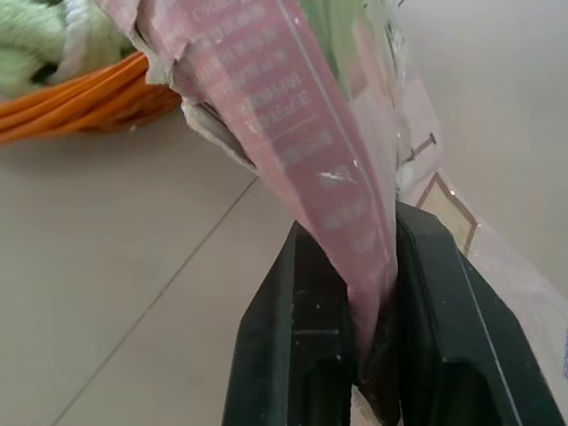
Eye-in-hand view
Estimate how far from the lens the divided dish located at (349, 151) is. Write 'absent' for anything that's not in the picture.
absent
Is the spot at pixel (489, 316) out past 5 in from the camera? Reply YES or NO.
NO
